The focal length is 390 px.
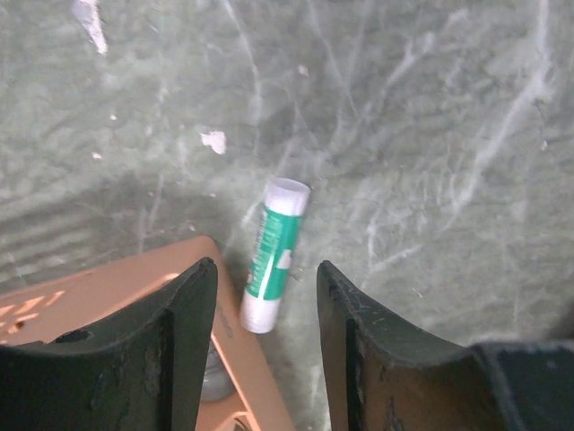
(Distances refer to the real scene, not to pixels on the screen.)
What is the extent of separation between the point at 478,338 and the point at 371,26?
0.565 ft

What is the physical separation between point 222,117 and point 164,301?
0.369 ft

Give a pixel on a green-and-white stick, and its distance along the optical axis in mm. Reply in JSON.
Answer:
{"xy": [273, 252], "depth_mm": 187}

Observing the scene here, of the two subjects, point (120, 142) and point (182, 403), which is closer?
point (182, 403)

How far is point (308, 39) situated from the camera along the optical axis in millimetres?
170

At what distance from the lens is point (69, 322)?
16.3cm

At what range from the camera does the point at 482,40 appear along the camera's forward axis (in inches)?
6.45

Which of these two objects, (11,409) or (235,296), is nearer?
(11,409)

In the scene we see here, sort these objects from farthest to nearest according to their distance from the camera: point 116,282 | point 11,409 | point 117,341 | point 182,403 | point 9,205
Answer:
1. point 9,205
2. point 116,282
3. point 182,403
4. point 117,341
5. point 11,409

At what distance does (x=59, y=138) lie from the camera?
19.7 centimetres

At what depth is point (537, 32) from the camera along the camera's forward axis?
161 millimetres

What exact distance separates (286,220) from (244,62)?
7.4 cm

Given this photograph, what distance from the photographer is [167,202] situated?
0.667 feet

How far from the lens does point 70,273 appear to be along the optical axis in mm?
225

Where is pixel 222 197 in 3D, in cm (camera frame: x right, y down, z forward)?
(-3.3, -0.9, 20.0)

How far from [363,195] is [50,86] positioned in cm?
16.3

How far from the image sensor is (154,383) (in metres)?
0.076

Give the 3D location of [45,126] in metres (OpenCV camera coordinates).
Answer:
(-0.124, -0.046, 0.195)
